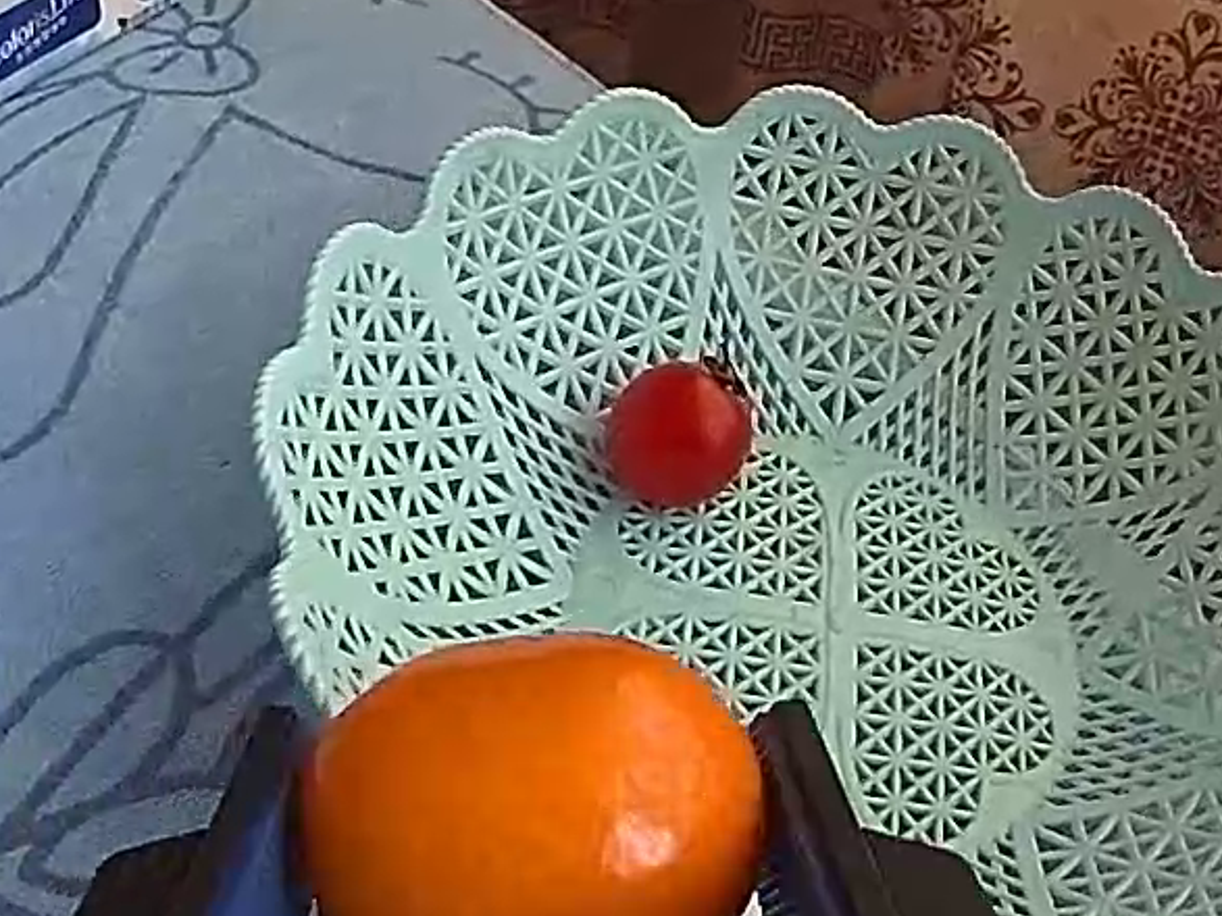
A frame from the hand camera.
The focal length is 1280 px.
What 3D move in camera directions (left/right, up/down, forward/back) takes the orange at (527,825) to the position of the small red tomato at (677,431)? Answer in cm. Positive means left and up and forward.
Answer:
(-2.8, 2.9, 15.0)
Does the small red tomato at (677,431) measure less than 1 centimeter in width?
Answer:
no
